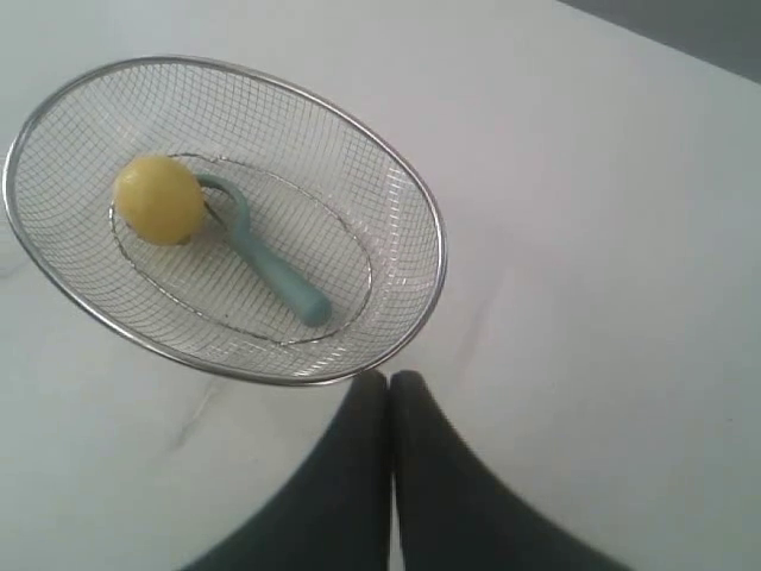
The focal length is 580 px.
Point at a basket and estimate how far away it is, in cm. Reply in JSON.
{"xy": [404, 201], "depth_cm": 43.3}
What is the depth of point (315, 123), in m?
0.46
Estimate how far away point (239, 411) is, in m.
0.41
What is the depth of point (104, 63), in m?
0.52
